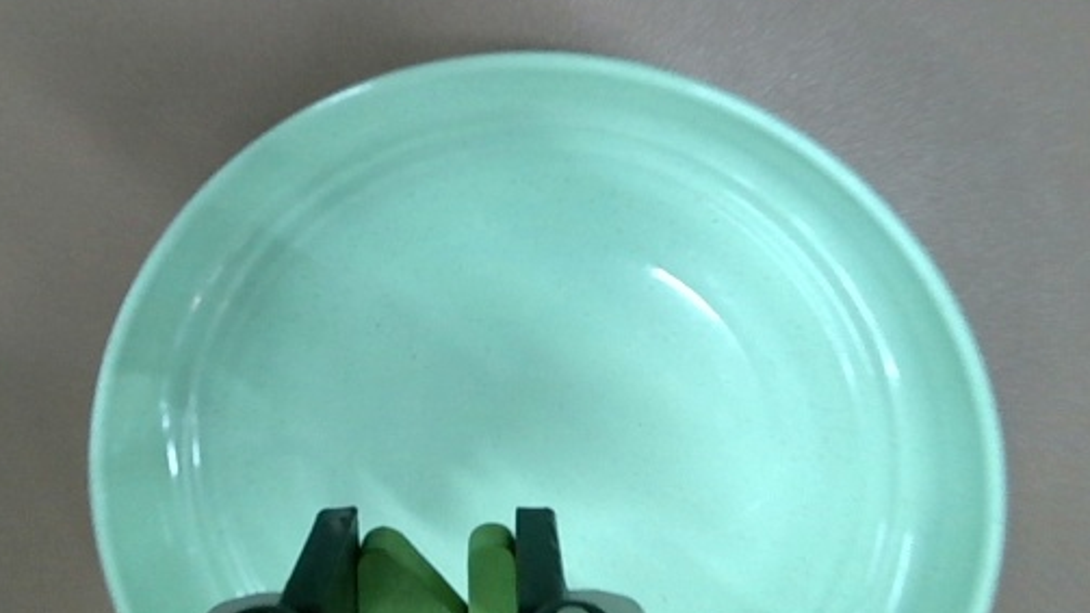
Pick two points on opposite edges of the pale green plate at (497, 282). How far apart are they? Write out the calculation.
True span ≈ 18.4 cm
Opposite edges: (117, 325), (996, 421)
Span in pixels = √((996 − 117)² + (421 − 325)²) = 884 px
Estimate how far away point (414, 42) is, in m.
0.191
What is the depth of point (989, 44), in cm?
18.0
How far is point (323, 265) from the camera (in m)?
0.196
